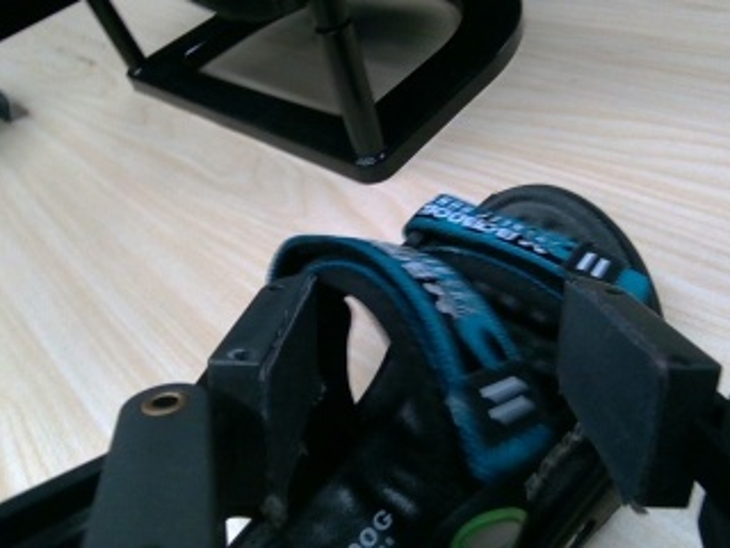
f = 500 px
[request] How far into the scene is the spot at x=265, y=366, counting from the camera, in mm? Reply in plain English.
[reply] Approximately 68 millimeters.
[request] How far into the scene is the spot at x=30, y=304, counting from the camera, in mm? Reply in plain English.
[reply] Approximately 266 millimeters.
[request] How far into the scene is the spot at x=258, y=396, counting from the camera, in mm? Reply in plain English.
[reply] Approximately 68 millimeters.
[request] How far into the scene is the spot at x=455, y=51, counting from the camera, in mm? Reply in plain English.
[reply] Approximately 291 millimeters.
